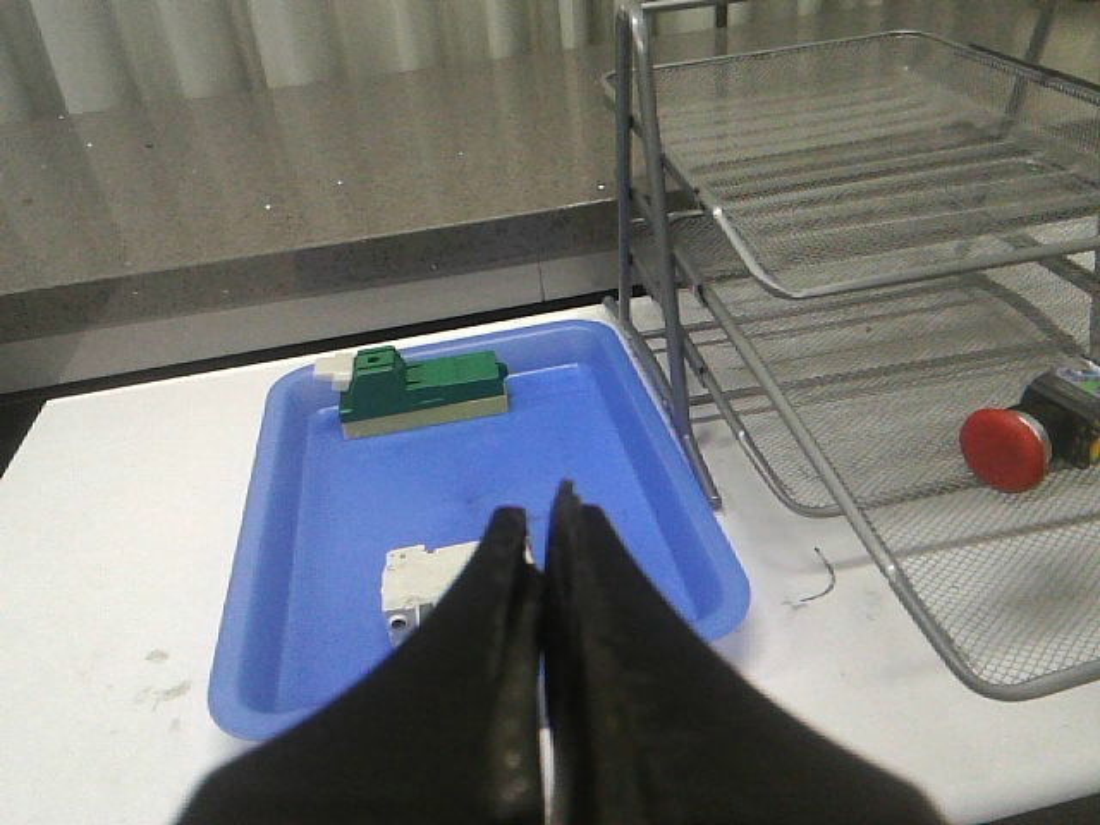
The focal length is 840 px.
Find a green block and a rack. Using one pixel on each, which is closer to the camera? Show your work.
Green block: at (396, 394), depth ≈ 58.0 cm
Rack: at (861, 232), depth ≈ 43.7 cm
Compare the depths: 43.7 < 58.0
Closer: rack
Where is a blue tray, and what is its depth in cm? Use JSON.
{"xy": [334, 502], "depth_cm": 53.4}
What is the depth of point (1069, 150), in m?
0.468
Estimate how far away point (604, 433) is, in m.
0.566
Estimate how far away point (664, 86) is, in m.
0.652
